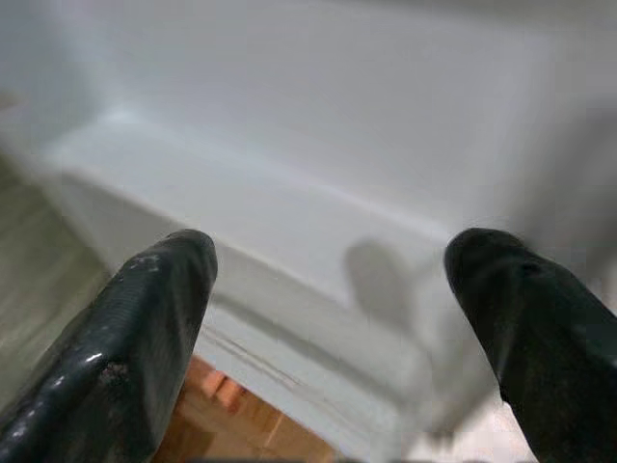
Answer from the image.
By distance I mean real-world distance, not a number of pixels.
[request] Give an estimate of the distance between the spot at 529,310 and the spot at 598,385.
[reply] 15 millimetres
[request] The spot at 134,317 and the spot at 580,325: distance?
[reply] 71 millimetres
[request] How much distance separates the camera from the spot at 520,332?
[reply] 73 millimetres
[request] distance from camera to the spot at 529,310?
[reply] 70 millimetres
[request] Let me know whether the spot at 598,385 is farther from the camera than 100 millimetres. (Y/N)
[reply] N
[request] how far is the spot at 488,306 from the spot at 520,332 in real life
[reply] 12 millimetres
